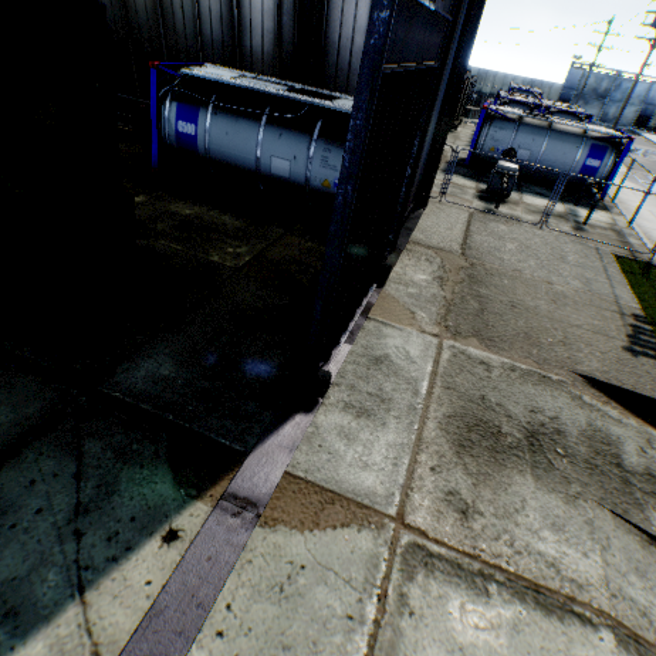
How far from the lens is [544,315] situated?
10217 millimetres

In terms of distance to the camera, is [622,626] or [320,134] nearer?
[622,626]

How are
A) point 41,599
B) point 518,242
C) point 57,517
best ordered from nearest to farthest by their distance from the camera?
point 41,599, point 57,517, point 518,242

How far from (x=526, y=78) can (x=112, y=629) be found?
7265 cm

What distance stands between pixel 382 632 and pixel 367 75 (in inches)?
207

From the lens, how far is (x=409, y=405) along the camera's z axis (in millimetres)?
7031

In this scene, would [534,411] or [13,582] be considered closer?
[13,582]

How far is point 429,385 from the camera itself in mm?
7505

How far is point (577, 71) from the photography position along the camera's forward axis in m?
57.9

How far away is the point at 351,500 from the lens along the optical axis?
18.0 feet

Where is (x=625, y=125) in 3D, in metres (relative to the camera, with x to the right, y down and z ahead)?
(39.04, -26.77, 59.38)

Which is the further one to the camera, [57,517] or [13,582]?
[57,517]

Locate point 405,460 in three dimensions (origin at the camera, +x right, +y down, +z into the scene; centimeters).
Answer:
(101, 173, 614)

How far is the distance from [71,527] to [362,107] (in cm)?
513

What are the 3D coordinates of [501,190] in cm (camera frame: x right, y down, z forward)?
(681, -543, 1775)

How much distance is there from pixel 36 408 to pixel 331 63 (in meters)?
12.6

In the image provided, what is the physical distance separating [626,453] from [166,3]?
17.2 metres

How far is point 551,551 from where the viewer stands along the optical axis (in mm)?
5453

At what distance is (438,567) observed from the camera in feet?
16.5

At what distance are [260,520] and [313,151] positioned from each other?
30.6 feet

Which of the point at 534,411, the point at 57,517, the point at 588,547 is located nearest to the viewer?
the point at 57,517

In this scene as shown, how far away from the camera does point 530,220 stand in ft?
58.0

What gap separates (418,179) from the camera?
13.4 metres
